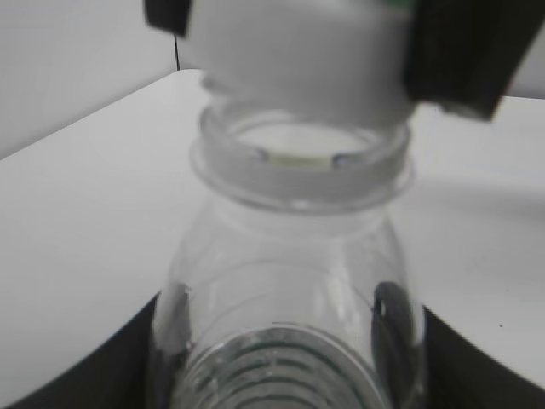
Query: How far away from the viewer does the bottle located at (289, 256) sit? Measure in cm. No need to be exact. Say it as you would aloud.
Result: Twenty-nine centimetres
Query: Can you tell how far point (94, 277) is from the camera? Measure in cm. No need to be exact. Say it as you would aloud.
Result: Twenty-seven centimetres
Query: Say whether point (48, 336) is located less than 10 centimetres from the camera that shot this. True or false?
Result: False
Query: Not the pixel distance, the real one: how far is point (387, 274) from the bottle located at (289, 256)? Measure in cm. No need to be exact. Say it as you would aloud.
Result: Seven centimetres
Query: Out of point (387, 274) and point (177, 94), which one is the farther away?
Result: Point (177, 94)
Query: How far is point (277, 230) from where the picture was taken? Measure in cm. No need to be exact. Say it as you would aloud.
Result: Thirty-one centimetres
